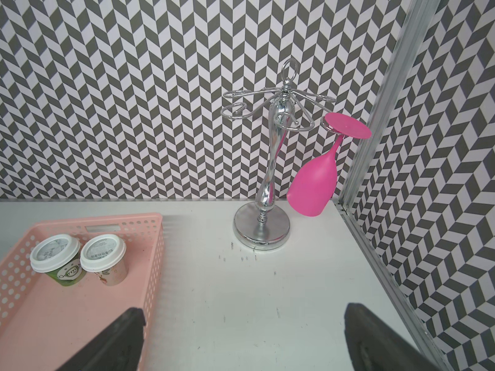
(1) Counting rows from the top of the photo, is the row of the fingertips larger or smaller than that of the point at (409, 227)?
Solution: Larger.
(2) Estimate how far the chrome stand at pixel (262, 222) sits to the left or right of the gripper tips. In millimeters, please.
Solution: right by 76
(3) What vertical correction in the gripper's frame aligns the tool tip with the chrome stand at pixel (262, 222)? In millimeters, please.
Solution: down by 206
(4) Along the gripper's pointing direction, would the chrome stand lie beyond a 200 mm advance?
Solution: Yes.
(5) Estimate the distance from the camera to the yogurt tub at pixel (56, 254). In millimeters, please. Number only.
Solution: 369
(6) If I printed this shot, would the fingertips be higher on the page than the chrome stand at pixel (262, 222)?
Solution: No.
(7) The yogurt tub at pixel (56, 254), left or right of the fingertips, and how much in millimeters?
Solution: left by 317
